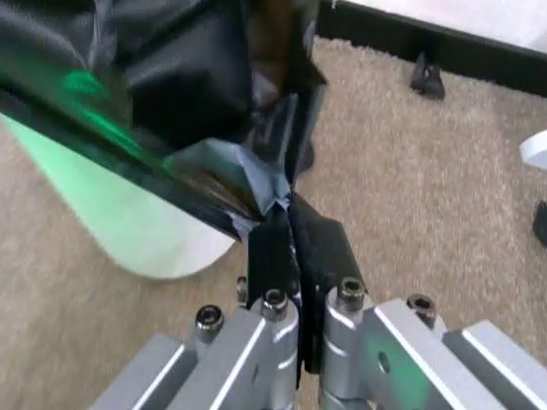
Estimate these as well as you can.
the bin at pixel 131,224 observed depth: 25.9 cm
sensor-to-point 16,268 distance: 33.0 cm
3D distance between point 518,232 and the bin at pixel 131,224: 46.3 cm
